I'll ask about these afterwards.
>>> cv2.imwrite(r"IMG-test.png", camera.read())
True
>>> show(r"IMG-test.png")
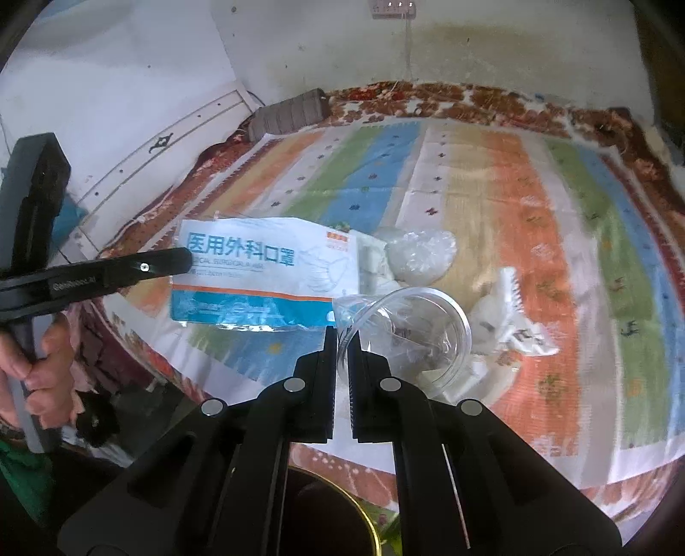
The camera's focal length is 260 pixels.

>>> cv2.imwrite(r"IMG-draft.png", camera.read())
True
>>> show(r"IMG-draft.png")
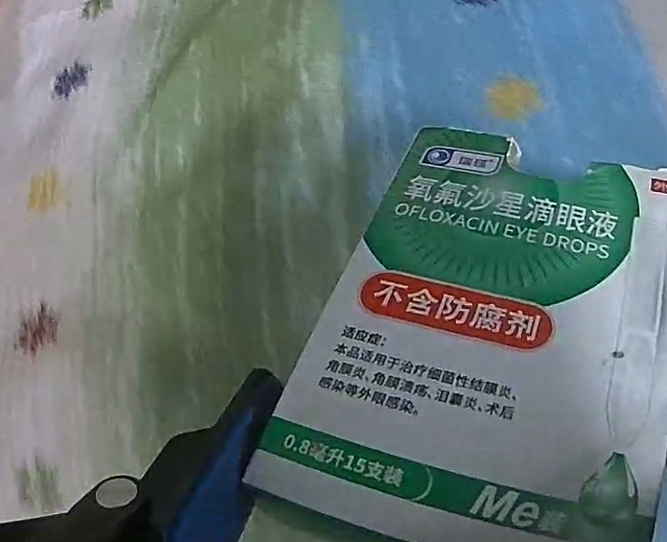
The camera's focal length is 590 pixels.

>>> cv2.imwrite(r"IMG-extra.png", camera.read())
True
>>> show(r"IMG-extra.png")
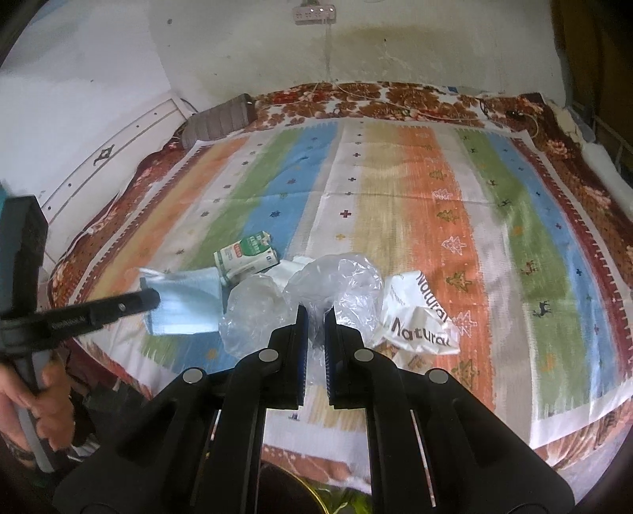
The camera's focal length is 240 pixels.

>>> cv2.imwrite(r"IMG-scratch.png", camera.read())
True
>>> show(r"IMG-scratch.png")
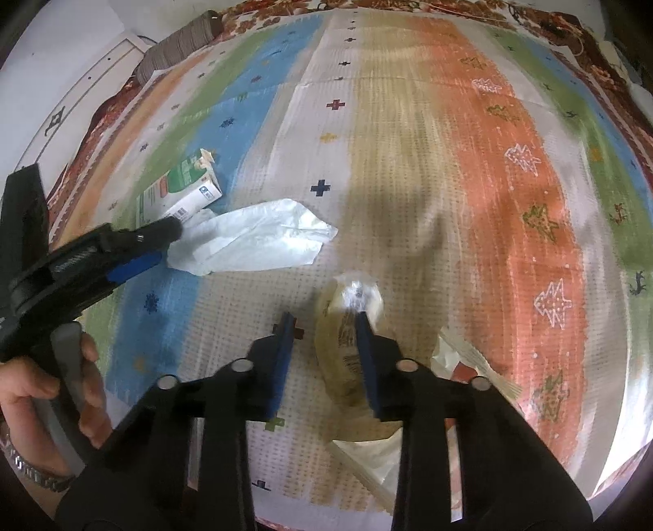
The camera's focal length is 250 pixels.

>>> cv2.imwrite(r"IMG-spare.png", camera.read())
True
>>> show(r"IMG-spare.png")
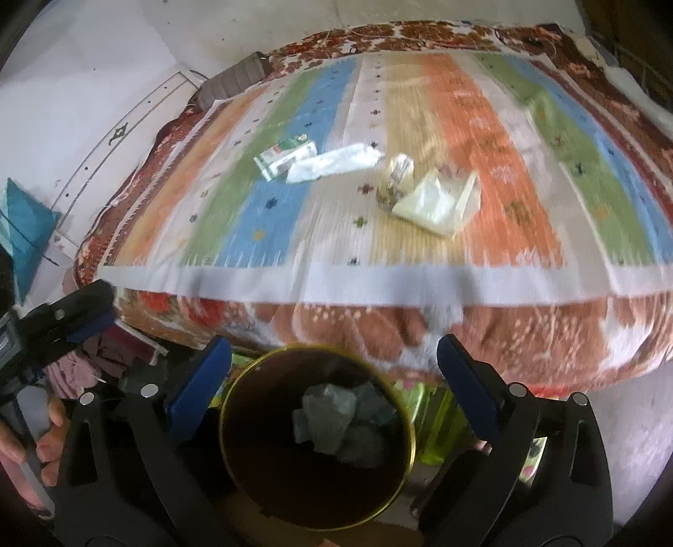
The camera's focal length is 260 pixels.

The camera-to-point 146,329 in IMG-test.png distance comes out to 41 cm.
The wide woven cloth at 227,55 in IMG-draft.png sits 23 cm from the camera.
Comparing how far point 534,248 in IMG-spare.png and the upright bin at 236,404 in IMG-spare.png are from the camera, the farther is the upright bin at 236,404 in IMG-spare.png.
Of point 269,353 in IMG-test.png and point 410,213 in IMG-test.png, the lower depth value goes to point 269,353 in IMG-test.png.
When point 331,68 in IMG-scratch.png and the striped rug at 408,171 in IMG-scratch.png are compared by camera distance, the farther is point 331,68 in IMG-scratch.png.
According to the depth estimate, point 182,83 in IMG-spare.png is 102 cm from the camera.
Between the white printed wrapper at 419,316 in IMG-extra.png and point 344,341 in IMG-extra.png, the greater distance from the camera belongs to the white printed wrapper at 419,316 in IMG-extra.png.
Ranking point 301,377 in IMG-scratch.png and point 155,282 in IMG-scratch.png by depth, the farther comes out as point 155,282 in IMG-scratch.png.
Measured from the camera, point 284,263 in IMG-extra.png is 38 cm away.
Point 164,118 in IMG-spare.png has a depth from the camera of 96 cm.
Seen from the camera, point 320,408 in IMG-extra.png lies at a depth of 24 cm.
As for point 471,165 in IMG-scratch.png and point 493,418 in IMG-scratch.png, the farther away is point 471,165 in IMG-scratch.png.
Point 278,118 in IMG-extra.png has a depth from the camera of 90 cm.
